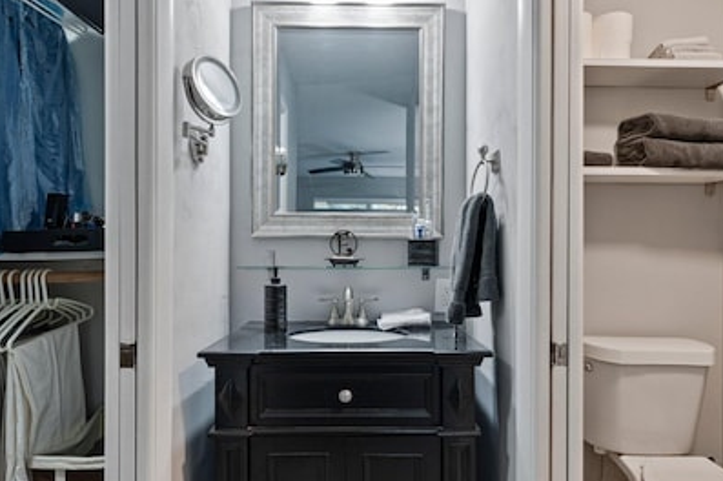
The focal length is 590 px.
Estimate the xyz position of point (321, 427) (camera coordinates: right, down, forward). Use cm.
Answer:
(-12, 55, 167)

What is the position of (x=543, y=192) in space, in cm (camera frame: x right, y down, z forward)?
(43, -11, 141)

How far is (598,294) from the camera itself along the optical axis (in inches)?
90.6

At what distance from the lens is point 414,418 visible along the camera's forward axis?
1.68 m

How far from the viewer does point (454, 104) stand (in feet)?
7.93

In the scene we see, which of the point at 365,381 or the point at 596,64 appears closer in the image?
the point at 365,381

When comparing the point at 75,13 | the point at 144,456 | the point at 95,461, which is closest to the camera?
the point at 144,456

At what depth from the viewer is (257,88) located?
2.39m

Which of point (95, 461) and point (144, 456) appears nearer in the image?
point (144, 456)

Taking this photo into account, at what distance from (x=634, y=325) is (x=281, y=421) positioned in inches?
57.1

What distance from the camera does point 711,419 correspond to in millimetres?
2222

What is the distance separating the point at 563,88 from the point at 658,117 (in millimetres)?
873

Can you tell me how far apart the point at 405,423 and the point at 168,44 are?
119 cm

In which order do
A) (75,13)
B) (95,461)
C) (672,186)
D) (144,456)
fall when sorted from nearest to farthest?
(144,456)
(95,461)
(75,13)
(672,186)

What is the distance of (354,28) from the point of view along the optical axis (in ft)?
7.95

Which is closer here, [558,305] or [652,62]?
[558,305]

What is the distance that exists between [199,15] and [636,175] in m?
1.55

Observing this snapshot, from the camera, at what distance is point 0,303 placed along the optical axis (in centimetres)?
175

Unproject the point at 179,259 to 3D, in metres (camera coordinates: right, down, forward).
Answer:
(-0.50, 0.06, 1.59)

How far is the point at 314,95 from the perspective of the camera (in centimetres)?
240

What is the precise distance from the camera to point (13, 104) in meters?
1.83

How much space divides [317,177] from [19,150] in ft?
3.43

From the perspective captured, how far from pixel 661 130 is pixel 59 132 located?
6.70 ft
